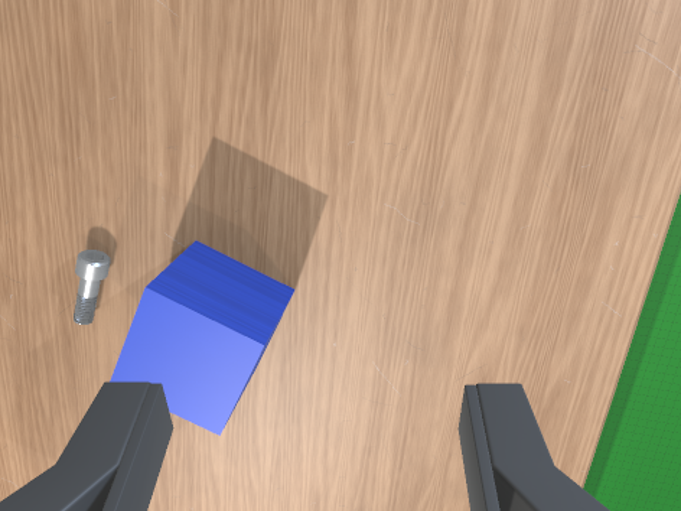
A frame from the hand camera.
The cube at pixel (202, 334) is how far from the camera in centimetres? -> 26.7
What's the straight distance from the bolt at pixel (90, 283) over to the cube at pixel (202, 334) in centimetres? -> 8.8
How far does the camera sit from the bolt at pixel (90, 283) in centimetres? -> 32.0
How far back from the lens is the spot at pixel (33, 111) in centimetres? -> 30.2
Guess how far the spot at pixel (10, 202) is from the lens. In centimetres, please. -> 32.4
